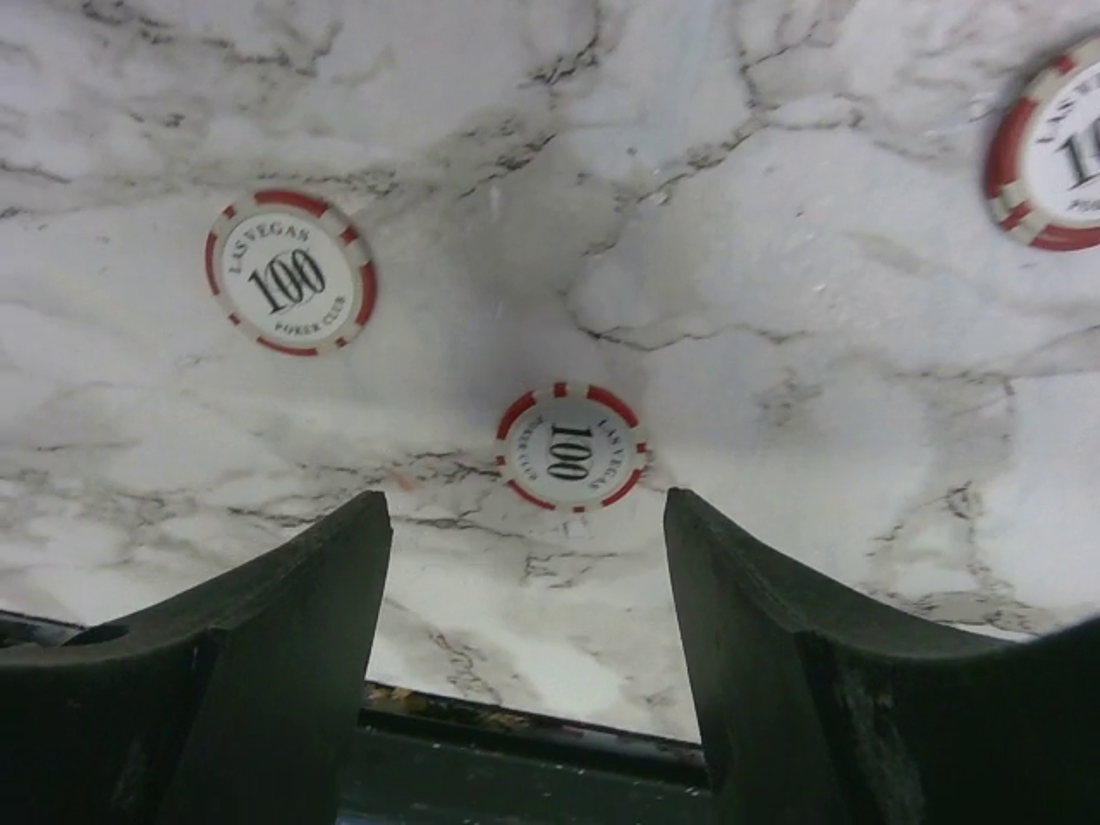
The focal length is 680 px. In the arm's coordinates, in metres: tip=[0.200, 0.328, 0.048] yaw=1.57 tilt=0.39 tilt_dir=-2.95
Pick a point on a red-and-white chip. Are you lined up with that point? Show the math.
Red-and-white chip: at (571, 447)
Spot straight below the gripper: (541, 428)
Offset right in the picture ≈ 0.008 m
Offset up in the picture ≈ -0.006 m
Picture right, in the arm's axes = (cos(yaw), sin(yaw)) = (cos(1.57), sin(1.57)) = (0.001, 1.000)
Picture up, in the arm's axes = (-sin(yaw), cos(yaw)) = (-1.000, 0.001)
Move = offset right * picture right + offset up * picture up = 0.008 * (0.001, 1.000) + (-0.006) * (-1.000, 0.001) = (0.006, 0.008) m
Target = tip + move = (0.200, 0.328) + (0.006, 0.008) = (0.206, 0.336) m
Distance to move = sqrt(0.006^2 + 0.008^2) = 0.010 m
Lined up (within 0.02 m)? 0.010 < 0.02, so yes
